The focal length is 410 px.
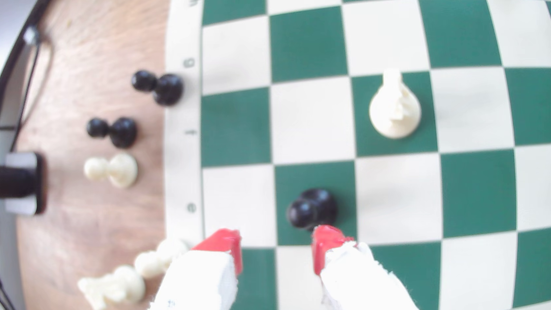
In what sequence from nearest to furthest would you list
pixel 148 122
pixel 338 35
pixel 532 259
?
pixel 532 259, pixel 338 35, pixel 148 122

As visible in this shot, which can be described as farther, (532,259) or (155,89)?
(155,89)

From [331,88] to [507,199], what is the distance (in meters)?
0.096

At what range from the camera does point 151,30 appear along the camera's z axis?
0.716 feet

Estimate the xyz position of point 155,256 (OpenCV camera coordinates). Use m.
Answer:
(-0.055, 0.047, 0.175)

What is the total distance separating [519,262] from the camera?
0.145 metres

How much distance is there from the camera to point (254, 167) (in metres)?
0.189

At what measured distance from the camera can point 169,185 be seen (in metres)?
0.203

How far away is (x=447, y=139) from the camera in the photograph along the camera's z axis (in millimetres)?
163

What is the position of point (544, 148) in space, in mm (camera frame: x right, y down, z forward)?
(122, -3, 146)

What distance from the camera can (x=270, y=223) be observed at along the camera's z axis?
0.184m

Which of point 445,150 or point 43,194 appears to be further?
point 43,194

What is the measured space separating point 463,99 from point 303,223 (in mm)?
89

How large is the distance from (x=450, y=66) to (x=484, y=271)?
0.308 feet

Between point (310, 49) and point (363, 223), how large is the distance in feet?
0.274

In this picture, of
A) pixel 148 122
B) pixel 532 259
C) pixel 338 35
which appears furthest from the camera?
pixel 148 122

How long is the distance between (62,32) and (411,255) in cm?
26.9

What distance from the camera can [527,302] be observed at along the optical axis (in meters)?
0.140

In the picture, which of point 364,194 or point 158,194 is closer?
point 364,194

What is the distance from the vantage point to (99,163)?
0.620 ft

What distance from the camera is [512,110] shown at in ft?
0.502

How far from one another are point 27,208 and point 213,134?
0.520 feet

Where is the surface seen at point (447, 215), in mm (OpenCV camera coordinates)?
(74, 26, 159)
